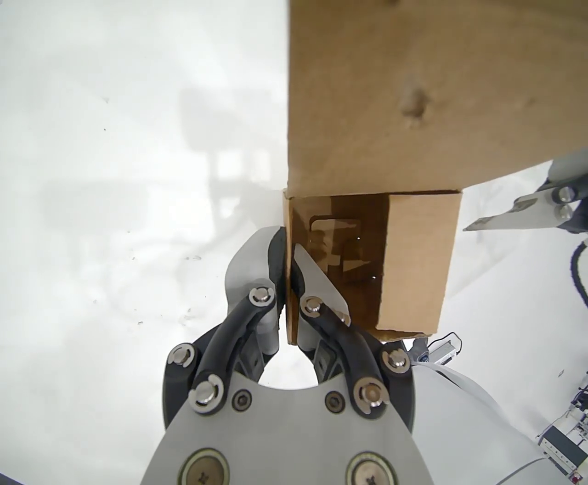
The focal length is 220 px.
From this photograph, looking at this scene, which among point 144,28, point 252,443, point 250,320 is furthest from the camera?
point 144,28

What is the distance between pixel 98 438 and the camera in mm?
237

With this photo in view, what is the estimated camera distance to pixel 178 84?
5.87 inches

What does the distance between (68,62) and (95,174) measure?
0.074 metres

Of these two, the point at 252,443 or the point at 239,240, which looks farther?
the point at 239,240

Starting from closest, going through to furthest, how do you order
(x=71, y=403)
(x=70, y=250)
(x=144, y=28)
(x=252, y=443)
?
(x=252, y=443), (x=144, y=28), (x=70, y=250), (x=71, y=403)

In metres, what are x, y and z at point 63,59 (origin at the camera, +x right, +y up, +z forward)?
(-0.148, 0.125, 0.126)

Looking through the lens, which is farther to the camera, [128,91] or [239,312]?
[128,91]

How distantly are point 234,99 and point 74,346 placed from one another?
262 mm

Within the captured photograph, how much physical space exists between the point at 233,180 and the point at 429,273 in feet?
0.501

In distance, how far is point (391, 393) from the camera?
62mm

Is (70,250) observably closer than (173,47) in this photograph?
No

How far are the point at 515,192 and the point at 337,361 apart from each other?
36.1cm

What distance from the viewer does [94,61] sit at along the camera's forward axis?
13.2 cm

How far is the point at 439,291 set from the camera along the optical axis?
113 millimetres

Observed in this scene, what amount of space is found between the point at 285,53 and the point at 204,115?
3.05 inches

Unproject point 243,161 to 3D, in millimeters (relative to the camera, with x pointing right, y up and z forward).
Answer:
(-35, 71, 177)

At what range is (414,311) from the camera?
0.116m

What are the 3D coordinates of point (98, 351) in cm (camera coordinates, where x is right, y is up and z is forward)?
(-18.1, -9.9, 20.0)

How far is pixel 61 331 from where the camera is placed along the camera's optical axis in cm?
18.5

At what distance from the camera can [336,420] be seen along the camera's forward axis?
53 mm

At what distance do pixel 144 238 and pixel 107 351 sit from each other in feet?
0.407

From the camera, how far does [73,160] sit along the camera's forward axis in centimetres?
14.8
